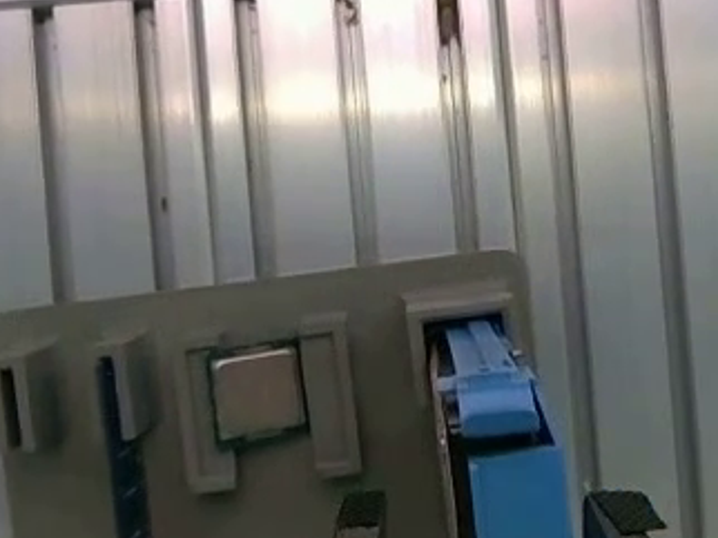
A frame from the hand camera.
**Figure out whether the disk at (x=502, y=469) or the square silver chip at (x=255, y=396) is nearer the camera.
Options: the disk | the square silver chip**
the disk

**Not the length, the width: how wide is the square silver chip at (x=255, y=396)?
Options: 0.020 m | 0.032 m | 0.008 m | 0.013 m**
0.032 m

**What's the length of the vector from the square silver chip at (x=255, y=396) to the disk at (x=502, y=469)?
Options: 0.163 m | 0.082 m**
0.163 m

